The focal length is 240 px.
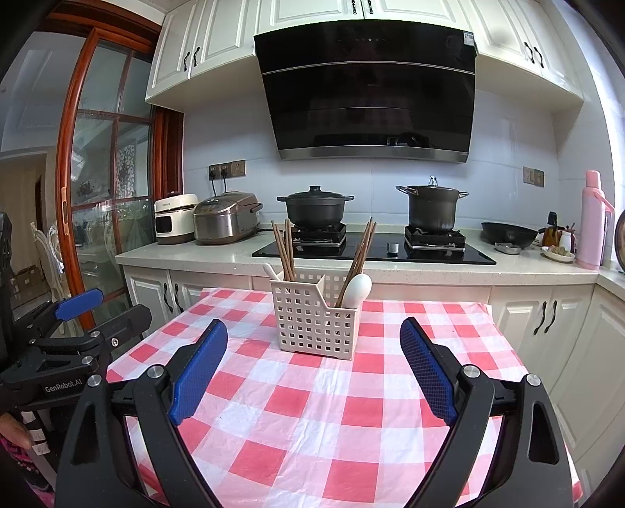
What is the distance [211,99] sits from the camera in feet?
3.672

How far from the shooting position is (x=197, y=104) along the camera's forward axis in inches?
45.33

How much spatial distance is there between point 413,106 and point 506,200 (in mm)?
713

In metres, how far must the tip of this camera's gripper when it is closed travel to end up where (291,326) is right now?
0.307

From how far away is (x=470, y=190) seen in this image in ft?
3.298

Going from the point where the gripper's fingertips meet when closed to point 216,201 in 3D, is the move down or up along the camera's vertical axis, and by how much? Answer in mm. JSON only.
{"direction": "up", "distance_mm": 283}

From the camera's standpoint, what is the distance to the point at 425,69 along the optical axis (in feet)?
2.150

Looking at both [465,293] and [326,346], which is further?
[465,293]

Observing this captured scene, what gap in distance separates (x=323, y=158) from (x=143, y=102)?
1255 millimetres

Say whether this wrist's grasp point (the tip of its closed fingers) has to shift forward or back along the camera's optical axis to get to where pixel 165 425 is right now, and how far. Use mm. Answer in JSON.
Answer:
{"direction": "back", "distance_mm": 80}

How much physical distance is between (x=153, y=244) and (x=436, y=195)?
136.1 cm

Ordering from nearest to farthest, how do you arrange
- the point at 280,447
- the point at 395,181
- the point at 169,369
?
1. the point at 169,369
2. the point at 280,447
3. the point at 395,181

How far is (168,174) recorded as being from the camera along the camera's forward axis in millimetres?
1297

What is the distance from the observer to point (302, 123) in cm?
94.8

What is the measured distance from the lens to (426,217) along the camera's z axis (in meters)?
0.780

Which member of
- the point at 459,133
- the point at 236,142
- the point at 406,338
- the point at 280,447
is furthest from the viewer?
the point at 236,142

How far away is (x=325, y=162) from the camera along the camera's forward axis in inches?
45.05

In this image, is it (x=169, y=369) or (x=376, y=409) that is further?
(x=376, y=409)

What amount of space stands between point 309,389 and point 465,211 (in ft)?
3.738

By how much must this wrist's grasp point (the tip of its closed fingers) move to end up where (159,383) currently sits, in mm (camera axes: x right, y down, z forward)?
(-58, 9, -63)

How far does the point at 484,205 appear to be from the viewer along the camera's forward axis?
100.3 cm

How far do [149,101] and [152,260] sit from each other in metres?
0.941

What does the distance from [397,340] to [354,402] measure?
0.188 metres

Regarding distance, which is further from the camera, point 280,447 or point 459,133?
point 459,133

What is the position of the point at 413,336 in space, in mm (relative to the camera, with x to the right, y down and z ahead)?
(47, 37, 104)

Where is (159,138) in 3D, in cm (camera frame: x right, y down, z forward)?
(-99.5, -76.9, 117.6)

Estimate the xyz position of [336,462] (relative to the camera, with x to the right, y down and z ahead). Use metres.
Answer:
(0.027, 0.240, 0.207)
